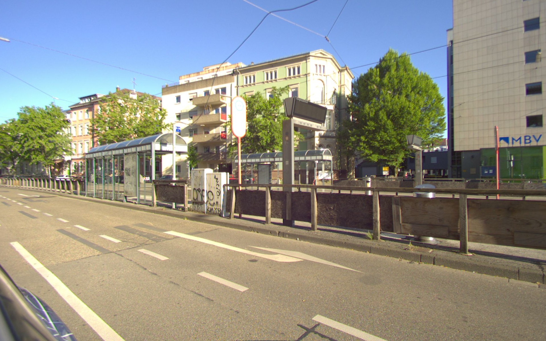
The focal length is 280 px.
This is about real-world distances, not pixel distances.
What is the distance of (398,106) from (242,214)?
2531cm

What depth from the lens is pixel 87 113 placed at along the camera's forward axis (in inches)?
2312

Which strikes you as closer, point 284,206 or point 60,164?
point 284,206

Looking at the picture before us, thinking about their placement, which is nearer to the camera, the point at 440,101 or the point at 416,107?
the point at 416,107

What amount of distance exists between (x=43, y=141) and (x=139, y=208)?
5582cm

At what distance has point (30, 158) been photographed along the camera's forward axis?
64.6m

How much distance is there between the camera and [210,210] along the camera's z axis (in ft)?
29.4

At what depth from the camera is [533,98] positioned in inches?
1152

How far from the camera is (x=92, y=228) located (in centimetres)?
773

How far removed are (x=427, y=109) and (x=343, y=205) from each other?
34.7 metres

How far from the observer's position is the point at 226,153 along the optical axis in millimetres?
41374

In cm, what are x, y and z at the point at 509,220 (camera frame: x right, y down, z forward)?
(360, 73, 423)

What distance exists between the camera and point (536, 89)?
107 ft

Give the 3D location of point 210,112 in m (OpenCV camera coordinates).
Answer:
(-8.86, -8.35, 42.93)

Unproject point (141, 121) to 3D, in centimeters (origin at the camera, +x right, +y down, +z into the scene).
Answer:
(-2208, -820, 4933)

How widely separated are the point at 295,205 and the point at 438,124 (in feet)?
106

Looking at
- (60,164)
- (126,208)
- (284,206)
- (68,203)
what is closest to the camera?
(284,206)

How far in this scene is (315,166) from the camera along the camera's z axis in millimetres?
20340

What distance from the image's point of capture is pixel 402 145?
104 ft

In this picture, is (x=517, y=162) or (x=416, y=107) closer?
(x=416, y=107)

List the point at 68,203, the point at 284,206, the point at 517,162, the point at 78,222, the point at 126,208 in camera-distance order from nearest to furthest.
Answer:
the point at 284,206 < the point at 78,222 < the point at 126,208 < the point at 68,203 < the point at 517,162

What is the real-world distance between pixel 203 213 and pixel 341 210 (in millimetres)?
4907

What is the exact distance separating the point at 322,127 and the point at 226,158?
34.2 metres
